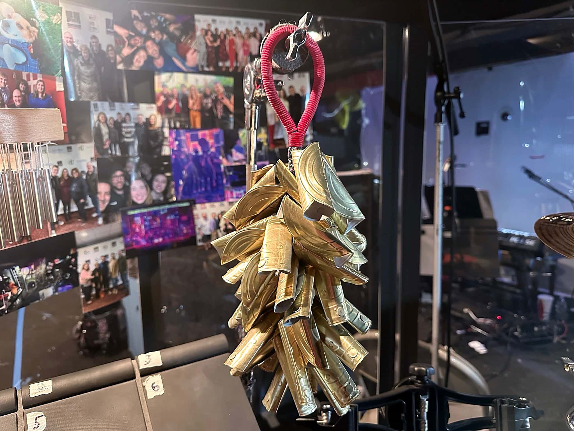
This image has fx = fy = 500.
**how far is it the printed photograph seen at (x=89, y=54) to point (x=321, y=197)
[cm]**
48.3 centimeters.

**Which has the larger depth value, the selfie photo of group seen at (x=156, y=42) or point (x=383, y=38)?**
Point (x=383, y=38).

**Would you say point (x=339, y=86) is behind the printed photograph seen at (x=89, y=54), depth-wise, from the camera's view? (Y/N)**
Y.

